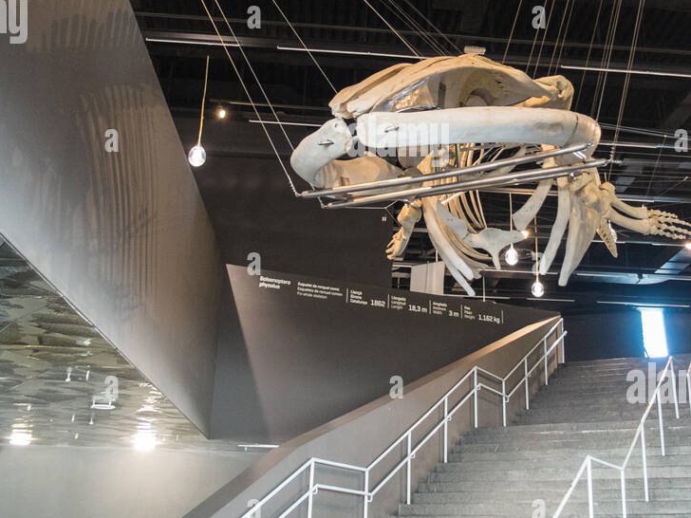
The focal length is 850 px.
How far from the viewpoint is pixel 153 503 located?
12.4 meters

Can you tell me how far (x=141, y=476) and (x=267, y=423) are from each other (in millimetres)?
2450

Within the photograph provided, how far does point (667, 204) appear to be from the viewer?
16.6 m

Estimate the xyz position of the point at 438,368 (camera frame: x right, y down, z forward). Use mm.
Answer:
(1375, 1608, 12664)

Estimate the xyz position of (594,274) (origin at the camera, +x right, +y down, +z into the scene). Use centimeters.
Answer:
(573, 36, 1932)

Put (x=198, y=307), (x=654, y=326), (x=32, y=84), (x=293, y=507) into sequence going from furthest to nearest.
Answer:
(x=654, y=326) > (x=198, y=307) > (x=293, y=507) > (x=32, y=84)

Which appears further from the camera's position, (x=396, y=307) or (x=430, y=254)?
(x=430, y=254)

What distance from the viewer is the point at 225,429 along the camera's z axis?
11114 mm

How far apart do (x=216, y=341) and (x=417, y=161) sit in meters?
5.14

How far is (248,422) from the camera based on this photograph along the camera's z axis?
1116cm

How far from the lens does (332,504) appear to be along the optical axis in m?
7.28

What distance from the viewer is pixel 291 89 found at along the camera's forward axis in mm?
12721

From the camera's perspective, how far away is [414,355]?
12432 mm

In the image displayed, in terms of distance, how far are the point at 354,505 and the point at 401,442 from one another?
1.05 meters

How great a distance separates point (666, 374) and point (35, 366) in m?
6.99

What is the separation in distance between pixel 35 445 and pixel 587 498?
855cm

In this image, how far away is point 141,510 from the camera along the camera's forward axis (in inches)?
487

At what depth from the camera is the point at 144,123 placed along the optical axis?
684 cm

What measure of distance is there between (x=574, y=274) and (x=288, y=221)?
35.7 feet

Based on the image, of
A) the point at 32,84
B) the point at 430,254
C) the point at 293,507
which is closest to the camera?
the point at 32,84

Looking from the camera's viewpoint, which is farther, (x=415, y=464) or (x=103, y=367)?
(x=415, y=464)

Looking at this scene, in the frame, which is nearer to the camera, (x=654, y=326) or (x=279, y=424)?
(x=279, y=424)

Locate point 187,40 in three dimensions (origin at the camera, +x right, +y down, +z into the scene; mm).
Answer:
(-1889, -2621, 10120)
